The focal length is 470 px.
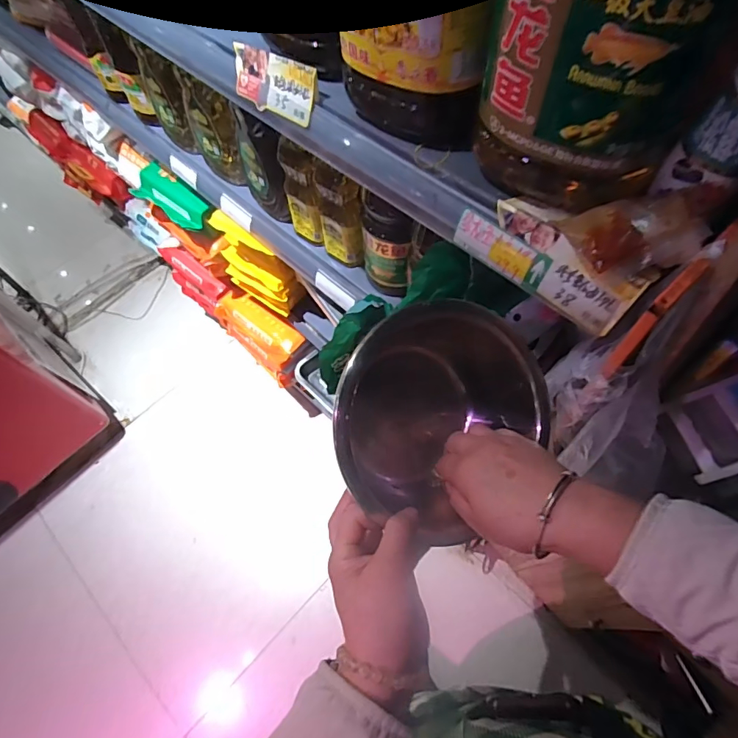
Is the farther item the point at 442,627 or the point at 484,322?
the point at 442,627

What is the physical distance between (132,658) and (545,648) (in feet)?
3.419

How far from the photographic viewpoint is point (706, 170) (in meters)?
0.338

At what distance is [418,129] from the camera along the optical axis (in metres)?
0.452

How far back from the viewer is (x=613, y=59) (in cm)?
28.8

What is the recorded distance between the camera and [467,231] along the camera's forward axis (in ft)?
1.405

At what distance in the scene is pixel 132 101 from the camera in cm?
97.0

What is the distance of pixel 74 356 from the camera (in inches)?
62.05

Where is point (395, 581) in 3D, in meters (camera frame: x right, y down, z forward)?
(0.019, 0.147, 0.323)

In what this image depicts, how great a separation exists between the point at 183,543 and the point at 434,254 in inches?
48.81

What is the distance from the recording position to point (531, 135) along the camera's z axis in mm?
355

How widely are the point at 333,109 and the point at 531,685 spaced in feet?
4.195

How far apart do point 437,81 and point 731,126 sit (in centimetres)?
21.7

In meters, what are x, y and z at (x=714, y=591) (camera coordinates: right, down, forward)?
(0.193, 0.124, 0.260)

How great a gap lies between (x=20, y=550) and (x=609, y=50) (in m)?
1.643

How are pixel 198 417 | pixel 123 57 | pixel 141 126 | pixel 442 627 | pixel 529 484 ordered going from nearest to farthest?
pixel 529 484, pixel 123 57, pixel 141 126, pixel 442 627, pixel 198 417

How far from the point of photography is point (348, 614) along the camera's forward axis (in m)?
0.327

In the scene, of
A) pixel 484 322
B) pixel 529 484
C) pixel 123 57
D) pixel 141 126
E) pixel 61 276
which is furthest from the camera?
pixel 61 276

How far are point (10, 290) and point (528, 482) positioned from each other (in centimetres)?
190.8

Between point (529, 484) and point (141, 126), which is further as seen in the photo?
point (141, 126)

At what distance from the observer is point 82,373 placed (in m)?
1.574

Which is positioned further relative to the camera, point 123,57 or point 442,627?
point 442,627

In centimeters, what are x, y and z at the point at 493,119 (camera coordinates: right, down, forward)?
(9.9, -19.8, 37.0)
